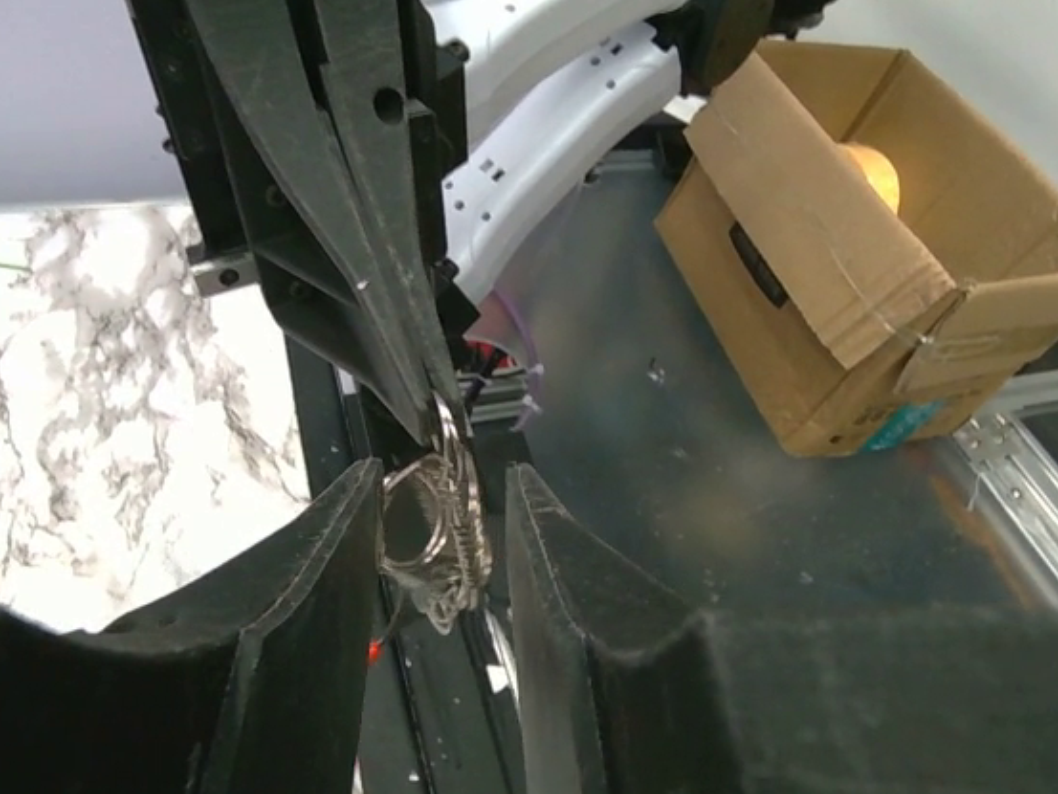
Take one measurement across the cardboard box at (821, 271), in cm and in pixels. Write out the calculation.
Actual span ≈ 26.9 cm
Opposite edges: (729, 353), (987, 124)
Apparent span = √((987 − 729)² + (353 − 124)²) = 345 px
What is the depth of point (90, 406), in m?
0.528
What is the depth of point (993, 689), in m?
0.031
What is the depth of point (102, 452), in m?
0.508
